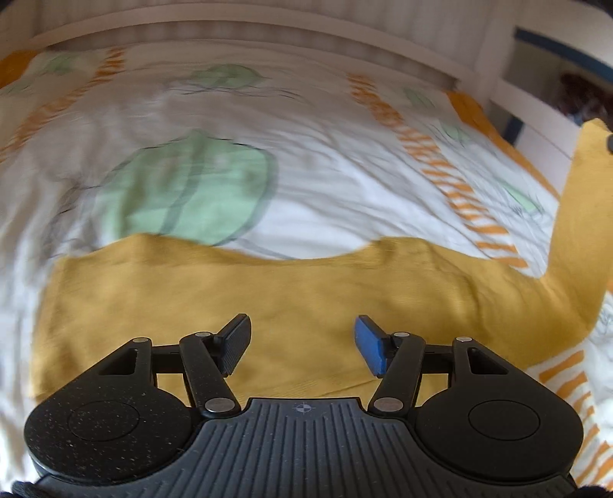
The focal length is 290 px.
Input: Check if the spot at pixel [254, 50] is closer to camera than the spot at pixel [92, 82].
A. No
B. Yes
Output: A. No
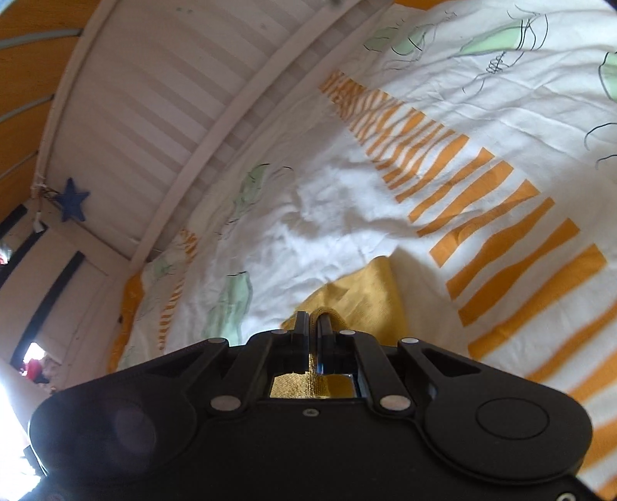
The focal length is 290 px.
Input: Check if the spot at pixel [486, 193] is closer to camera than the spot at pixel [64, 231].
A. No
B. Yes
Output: B. Yes
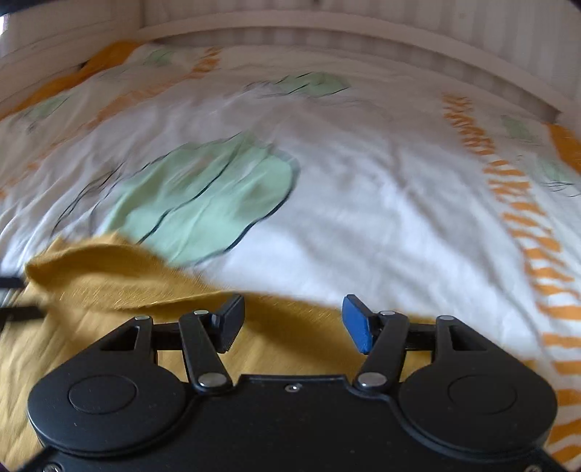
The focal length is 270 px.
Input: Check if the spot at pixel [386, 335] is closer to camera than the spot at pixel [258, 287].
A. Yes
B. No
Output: A. Yes
